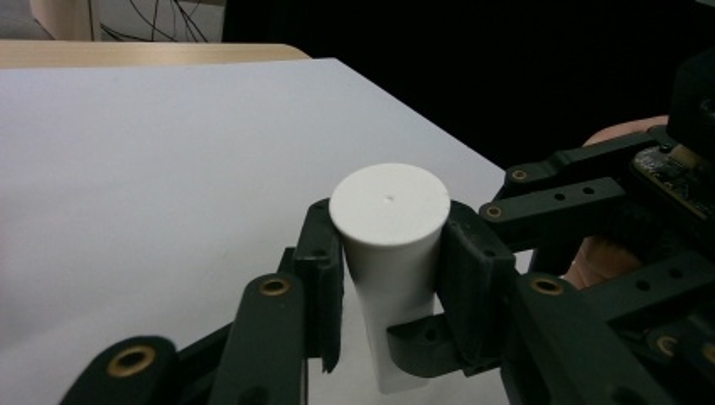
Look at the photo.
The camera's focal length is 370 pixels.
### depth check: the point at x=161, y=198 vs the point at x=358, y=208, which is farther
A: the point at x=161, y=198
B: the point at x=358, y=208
A: the point at x=161, y=198

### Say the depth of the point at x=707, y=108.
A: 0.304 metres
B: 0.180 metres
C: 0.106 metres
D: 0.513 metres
C: 0.106 metres

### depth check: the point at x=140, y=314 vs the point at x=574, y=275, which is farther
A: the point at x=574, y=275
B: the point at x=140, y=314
B: the point at x=140, y=314

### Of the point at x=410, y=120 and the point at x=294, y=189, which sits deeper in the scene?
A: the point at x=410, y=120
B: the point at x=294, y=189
A: the point at x=410, y=120

